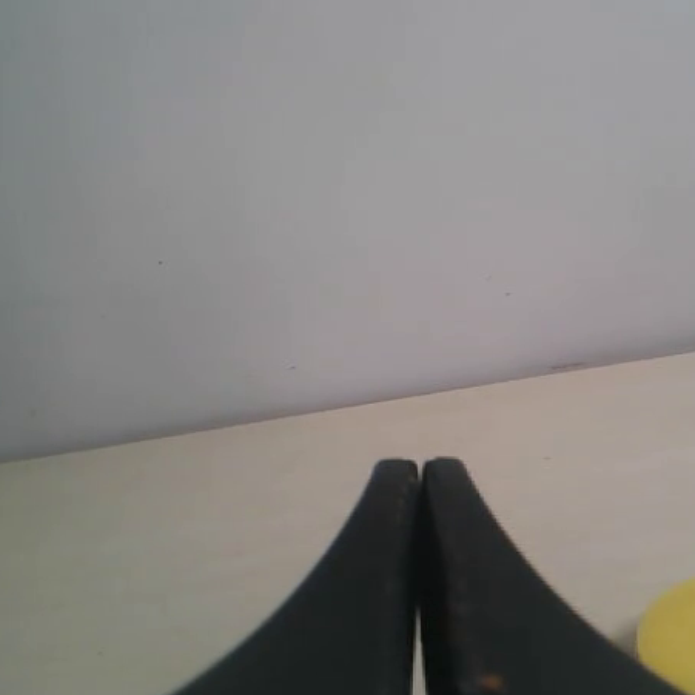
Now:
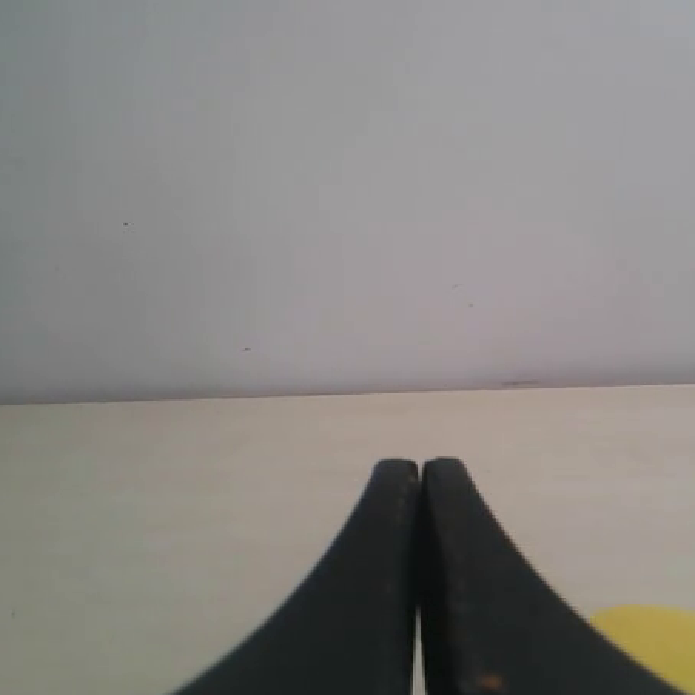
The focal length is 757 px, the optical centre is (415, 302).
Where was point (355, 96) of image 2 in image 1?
[361, 105]
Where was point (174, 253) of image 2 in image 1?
[209, 284]
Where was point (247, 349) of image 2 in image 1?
[291, 367]
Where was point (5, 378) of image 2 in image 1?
[66, 426]
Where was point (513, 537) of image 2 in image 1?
[576, 521]
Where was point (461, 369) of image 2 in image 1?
[505, 359]
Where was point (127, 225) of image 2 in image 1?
[160, 264]
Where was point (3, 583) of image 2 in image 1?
[86, 624]
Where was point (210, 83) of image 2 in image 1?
[219, 114]
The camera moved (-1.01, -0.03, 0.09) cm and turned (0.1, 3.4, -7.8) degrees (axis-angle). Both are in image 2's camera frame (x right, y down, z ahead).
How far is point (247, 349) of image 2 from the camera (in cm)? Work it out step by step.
In image 1: (291, 367)
Lens distortion: small
Without the rotation = (291, 367) rotated by (-0.1, -3.4, 7.8) degrees = (237, 348)
Parallax in x = 237 - 247 = -10 px
Pixels from centre = 237 - 415 = -178 px
Depth = (focal length * move right - pixels from centre * move ahead) / parallax = (757 * (-1.01) - (-178) * 0.09) / (-10) = (-764.57 - (-16.02)) / (-10) = -748.55 / (-10) = 74.9 cm
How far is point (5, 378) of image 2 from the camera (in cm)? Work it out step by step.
In image 1: (66, 426)
Lens distortion: small
Without the rotation = (66, 426) rotated by (-0.1, -3.4, 7.8) degrees = (-4, 378)
Parallax in x = -4 - 5 = -9 px, too small to triangulate
Estimated depth ≈ 72.9 cm
